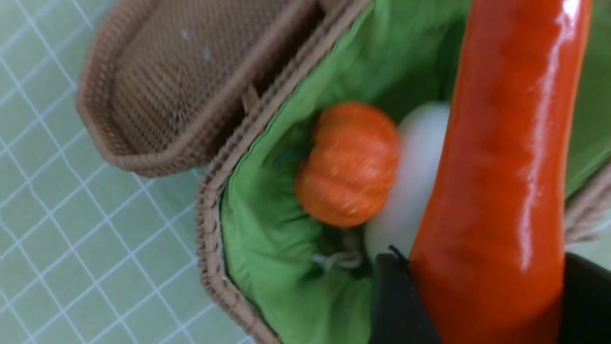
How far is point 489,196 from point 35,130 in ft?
1.497

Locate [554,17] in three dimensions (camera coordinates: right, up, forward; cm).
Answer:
(5.3, 3.5, 9.4)

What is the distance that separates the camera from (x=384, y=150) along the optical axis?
0.816 feet

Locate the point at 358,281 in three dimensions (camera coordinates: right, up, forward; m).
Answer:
(0.034, -0.070, 0.292)

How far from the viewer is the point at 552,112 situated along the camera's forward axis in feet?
0.311

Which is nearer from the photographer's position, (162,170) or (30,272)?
(162,170)

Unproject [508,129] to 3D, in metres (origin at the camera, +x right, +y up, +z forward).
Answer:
(0.044, 0.011, 0.096)

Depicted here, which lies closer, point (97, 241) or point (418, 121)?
point (418, 121)

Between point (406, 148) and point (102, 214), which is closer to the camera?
point (406, 148)

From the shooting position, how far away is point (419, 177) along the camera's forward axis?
0.832ft

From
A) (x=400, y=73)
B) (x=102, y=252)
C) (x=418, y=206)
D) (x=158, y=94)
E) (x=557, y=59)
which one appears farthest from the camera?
(x=102, y=252)

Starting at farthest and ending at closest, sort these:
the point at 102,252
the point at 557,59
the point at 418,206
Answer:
the point at 102,252
the point at 418,206
the point at 557,59

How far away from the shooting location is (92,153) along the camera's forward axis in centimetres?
41.0

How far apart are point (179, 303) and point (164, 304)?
1.5 centimetres

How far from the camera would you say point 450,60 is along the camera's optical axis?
289 millimetres

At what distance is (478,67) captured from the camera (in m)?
0.102

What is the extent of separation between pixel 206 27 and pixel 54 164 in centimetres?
21.5

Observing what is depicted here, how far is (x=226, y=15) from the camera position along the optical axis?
328 millimetres

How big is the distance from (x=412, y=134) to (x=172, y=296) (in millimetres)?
257

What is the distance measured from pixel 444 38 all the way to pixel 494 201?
0.693 feet

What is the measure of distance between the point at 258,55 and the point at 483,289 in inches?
7.71

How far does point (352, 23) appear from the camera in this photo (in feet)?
0.765

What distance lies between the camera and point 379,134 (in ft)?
0.818
